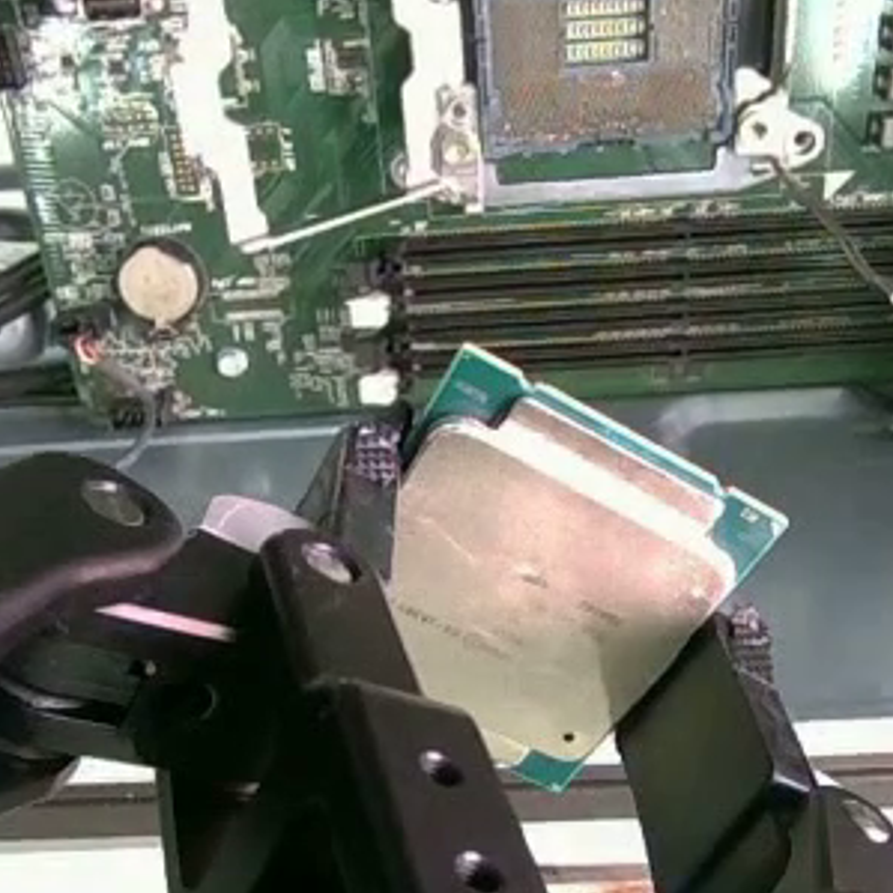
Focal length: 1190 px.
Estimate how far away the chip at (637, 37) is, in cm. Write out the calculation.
Physical span ≈ 5.8 cm
Edge pixels: (476, 37), (733, 37)
Span in the image = 733 - 476 = 257 px
Distance = focal length * physical span / span in the image = 1190 * 5.8 / 257 = 26.9 cm
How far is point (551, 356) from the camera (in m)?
0.311
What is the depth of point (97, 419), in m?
0.326
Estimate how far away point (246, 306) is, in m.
0.308
